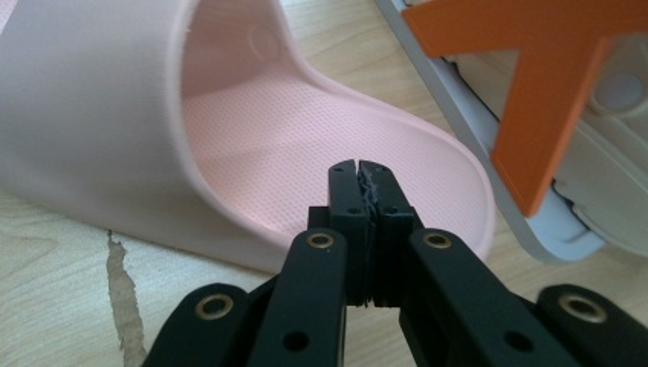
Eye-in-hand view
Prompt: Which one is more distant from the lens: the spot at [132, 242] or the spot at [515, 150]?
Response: the spot at [515, 150]

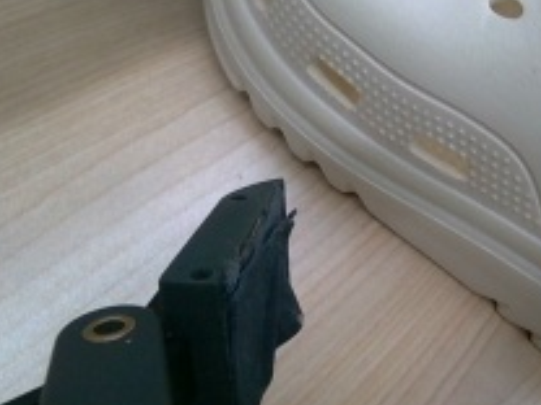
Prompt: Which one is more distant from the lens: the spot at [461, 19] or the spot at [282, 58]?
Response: the spot at [282, 58]

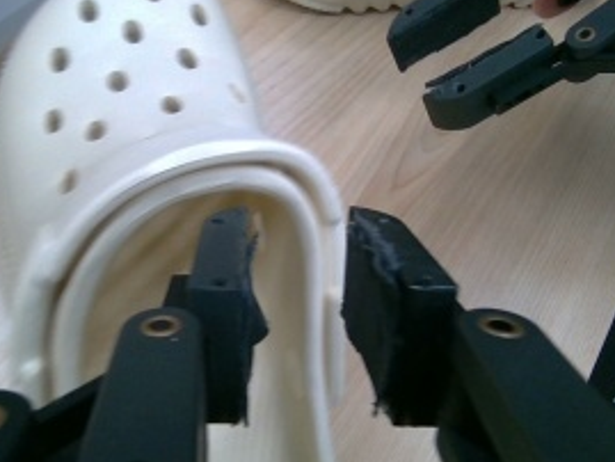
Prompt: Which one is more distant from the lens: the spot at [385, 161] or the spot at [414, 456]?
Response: the spot at [385, 161]

